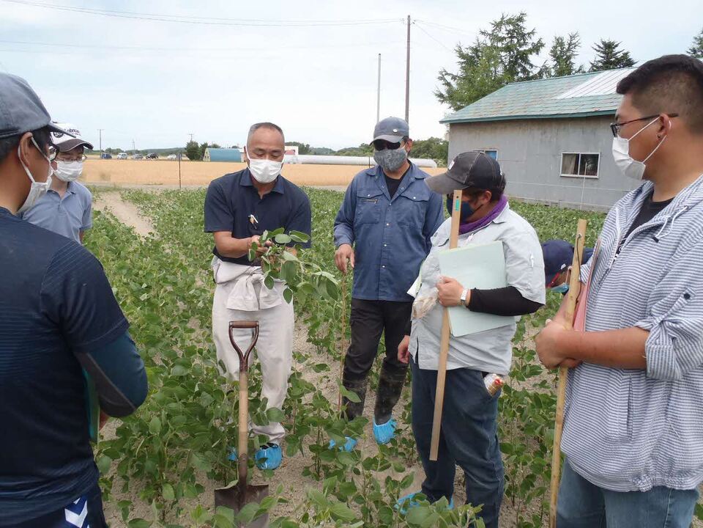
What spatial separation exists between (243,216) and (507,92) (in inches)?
867

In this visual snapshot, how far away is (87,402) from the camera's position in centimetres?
140

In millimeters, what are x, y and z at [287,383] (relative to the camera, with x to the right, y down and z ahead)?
(-371, 688, 3180)

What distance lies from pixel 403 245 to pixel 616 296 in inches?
73.4

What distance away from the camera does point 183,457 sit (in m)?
3.18

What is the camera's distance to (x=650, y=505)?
1.48 meters

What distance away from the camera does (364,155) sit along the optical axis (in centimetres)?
7019

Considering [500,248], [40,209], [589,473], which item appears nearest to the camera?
[589,473]

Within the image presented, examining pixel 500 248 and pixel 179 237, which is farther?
pixel 179 237

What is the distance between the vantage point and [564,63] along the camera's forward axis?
4131 centimetres

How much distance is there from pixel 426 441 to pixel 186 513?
4.18ft

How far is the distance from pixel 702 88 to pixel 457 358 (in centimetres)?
128

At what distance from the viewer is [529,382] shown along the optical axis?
4.54 metres

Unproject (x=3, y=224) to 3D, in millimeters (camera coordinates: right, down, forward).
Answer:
(-761, -86, 1201)

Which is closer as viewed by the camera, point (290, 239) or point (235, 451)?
point (290, 239)

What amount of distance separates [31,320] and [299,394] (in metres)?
2.11

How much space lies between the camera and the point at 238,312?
298 centimetres

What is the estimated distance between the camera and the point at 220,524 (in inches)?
67.4

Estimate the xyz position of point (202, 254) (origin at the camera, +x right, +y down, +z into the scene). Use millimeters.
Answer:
(-2383, -146, 8789)

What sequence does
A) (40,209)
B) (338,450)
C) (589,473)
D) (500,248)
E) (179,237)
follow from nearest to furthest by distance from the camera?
(589,473) < (500,248) < (338,450) < (40,209) < (179,237)

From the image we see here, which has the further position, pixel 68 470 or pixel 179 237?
pixel 179 237

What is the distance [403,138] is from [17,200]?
2.47 m

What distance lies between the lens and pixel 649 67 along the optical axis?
4.96 feet
